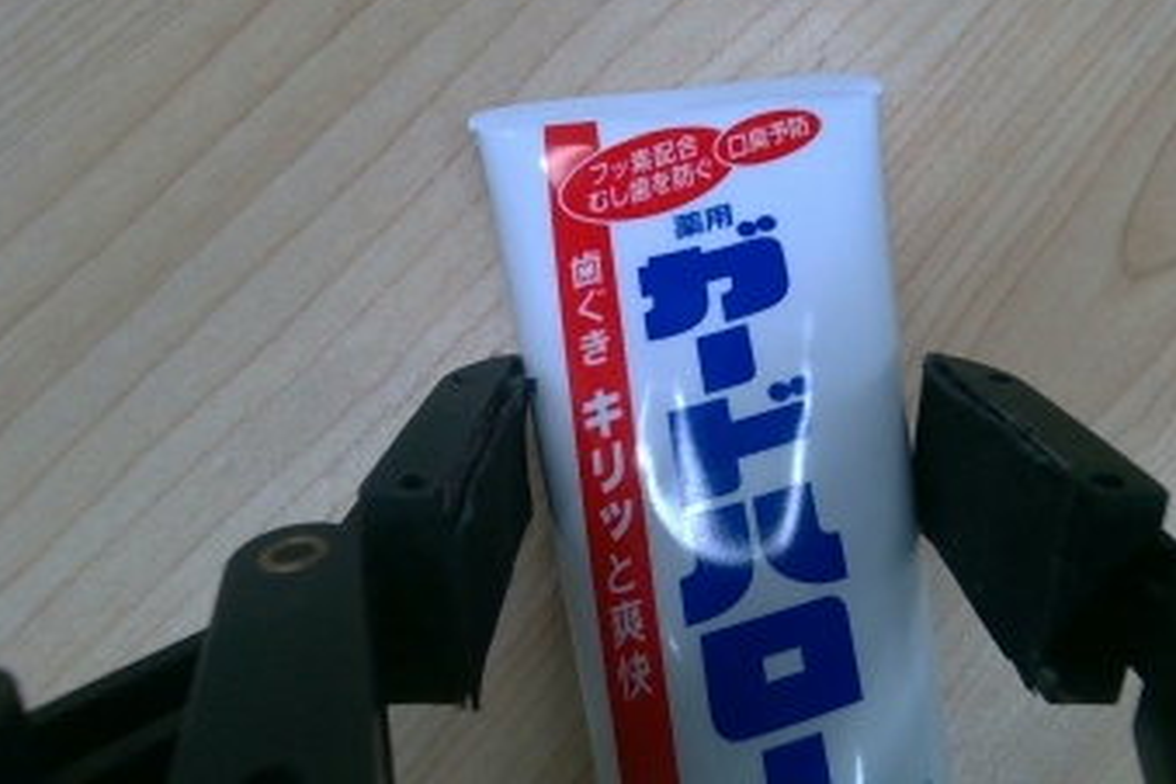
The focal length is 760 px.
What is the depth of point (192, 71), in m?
0.117
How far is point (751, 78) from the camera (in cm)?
12.0
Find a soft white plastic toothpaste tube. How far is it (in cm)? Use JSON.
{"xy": [688, 202], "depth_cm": 10.3}
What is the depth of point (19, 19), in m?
0.117
